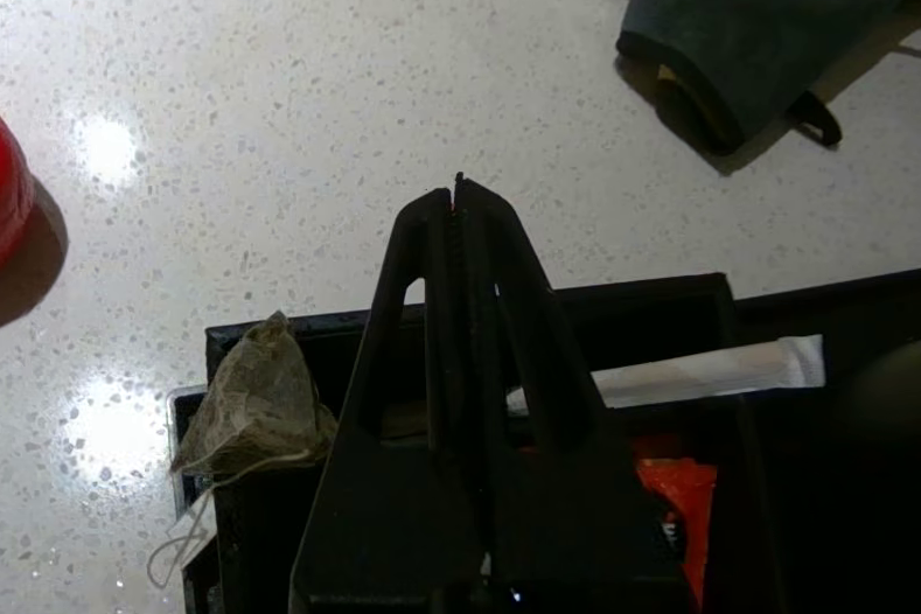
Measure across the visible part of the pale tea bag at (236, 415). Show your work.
Real size ≈ 3.9 cm
Opposite edges: (178, 443), (313, 380)
Size in the image = √((313 − 178)² + (443 − 380)²) = 149 px
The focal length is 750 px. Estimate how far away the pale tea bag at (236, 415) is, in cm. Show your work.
Distance from the camera = focal length × real size / size in the image = 750 × 3.9 / 149 = 19.6 cm
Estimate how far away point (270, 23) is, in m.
0.379
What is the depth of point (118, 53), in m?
0.360
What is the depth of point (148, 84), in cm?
35.4
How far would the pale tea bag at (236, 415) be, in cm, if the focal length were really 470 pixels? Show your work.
Distance from the camera = focal length × real size / size in the image = 470 × 3.9 / 149 = 12.3 cm
